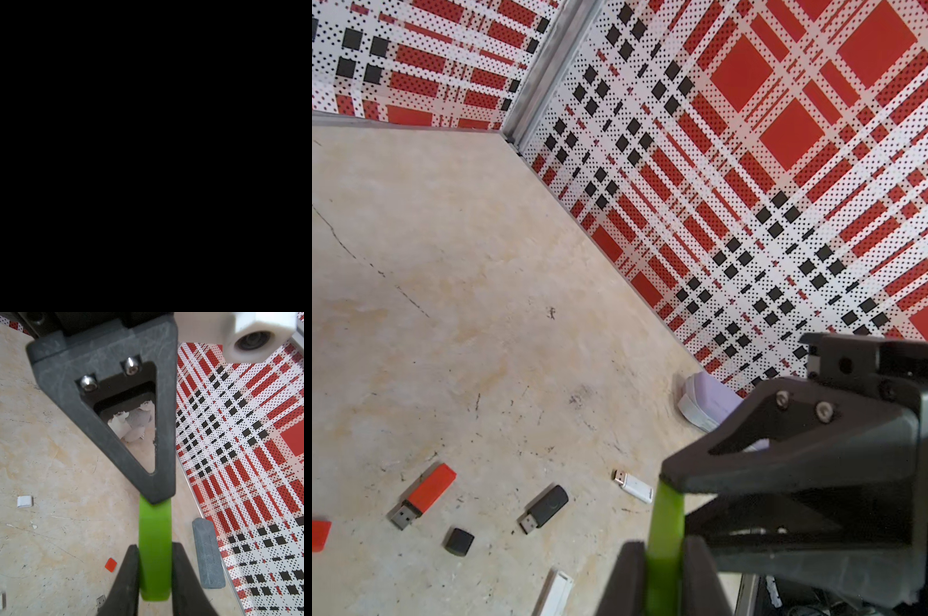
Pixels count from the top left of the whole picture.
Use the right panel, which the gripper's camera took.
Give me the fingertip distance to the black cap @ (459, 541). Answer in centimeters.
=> 28.3cm.
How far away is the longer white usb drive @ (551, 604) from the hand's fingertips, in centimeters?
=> 29.4cm.
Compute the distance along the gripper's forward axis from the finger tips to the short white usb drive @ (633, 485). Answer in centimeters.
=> 27.0cm.
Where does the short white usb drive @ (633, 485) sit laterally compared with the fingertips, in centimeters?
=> Left by 3.1cm.
